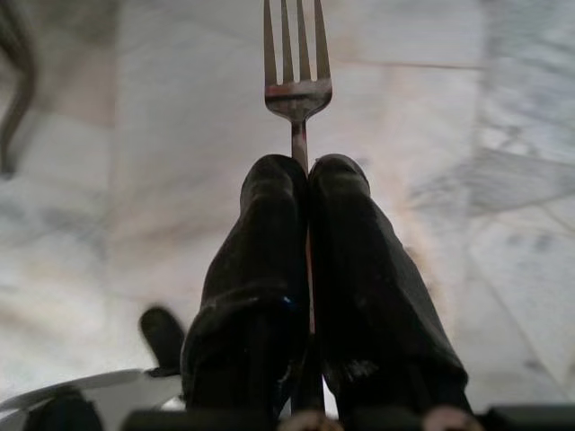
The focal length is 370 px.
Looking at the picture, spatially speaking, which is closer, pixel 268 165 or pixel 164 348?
pixel 268 165

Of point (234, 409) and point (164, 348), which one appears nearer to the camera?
point (234, 409)

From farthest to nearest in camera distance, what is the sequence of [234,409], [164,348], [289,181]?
1. [164,348]
2. [289,181]
3. [234,409]

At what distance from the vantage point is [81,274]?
0.629m

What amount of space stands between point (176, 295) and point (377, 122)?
1.499ft

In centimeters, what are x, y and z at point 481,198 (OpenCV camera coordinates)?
(34.0, -2.6, 60.8)

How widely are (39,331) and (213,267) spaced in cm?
73.7

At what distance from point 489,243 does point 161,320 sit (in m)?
0.582

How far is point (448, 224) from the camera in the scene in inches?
24.17

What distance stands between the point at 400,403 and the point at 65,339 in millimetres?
733

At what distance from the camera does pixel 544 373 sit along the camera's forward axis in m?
0.618

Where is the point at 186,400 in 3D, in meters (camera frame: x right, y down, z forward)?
(-0.018, 0.034, 0.066)

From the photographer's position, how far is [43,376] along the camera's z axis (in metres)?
0.648

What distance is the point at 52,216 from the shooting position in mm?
625

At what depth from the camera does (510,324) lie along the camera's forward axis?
619 mm

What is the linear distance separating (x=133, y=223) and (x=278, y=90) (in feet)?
1.853

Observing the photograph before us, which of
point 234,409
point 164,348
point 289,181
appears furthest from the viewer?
point 164,348

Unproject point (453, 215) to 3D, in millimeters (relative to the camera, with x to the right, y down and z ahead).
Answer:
(293, 1, 612)

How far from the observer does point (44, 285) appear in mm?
634

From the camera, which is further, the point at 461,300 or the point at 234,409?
the point at 461,300

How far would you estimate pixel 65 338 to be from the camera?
2.098 feet

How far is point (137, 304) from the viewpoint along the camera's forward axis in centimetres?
62.7

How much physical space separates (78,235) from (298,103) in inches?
24.77
